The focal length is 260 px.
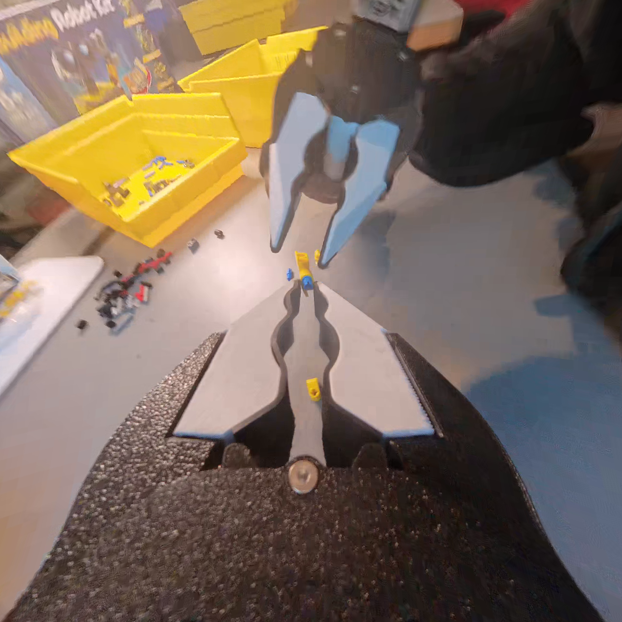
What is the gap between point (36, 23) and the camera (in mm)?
386

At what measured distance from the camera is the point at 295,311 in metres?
0.126

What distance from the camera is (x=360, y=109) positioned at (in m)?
0.171

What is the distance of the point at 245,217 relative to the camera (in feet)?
1.141

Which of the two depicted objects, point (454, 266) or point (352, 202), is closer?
point (352, 202)

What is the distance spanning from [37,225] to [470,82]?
8.611 ft

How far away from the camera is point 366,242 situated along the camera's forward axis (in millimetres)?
271

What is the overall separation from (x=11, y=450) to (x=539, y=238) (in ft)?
1.599

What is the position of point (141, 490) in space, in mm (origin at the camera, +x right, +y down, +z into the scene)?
(-35, 37, 53)

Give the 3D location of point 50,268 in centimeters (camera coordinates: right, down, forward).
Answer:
(-37.7, -6.1, 37.7)

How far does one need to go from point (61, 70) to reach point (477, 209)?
657 millimetres

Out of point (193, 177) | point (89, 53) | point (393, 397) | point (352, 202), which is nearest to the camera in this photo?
point (393, 397)

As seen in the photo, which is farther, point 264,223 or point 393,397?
point 264,223

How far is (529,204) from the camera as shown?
250 millimetres

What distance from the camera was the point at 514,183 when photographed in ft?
0.892

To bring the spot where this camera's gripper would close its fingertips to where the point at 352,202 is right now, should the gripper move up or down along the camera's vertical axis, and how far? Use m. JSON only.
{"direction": "up", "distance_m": 0.050}

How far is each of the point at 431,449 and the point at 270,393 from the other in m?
0.043

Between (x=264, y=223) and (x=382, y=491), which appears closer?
(x=382, y=491)

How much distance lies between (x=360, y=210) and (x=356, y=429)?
12.9 cm

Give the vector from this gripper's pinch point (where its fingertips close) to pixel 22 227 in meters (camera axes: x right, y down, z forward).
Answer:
(-2.033, -0.571, 1.686)

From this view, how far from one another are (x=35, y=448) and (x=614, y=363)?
0.429m

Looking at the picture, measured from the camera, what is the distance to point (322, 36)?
169 mm

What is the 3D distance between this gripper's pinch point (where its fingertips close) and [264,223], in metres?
0.211

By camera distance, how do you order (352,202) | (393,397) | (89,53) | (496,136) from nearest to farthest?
(393,397) → (352,202) → (496,136) → (89,53)

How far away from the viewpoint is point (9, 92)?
0.388 m

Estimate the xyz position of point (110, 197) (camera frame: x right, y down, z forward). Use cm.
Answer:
(-35.3, -19.9, 45.9)

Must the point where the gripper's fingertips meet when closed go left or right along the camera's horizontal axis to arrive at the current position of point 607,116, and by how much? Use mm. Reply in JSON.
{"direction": "right", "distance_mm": 328}
